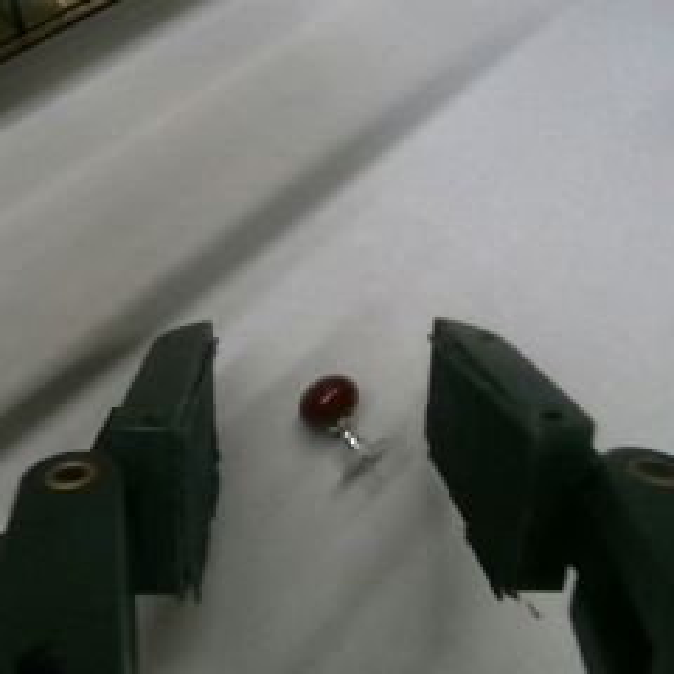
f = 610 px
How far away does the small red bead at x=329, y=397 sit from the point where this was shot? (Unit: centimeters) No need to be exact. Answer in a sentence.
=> The camera sees the small red bead at x=329, y=397 at a depth of 11 centimeters.
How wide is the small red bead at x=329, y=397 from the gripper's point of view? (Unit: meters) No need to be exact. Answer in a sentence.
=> The real-world width of the small red bead at x=329, y=397 is close to 0.01 meters.
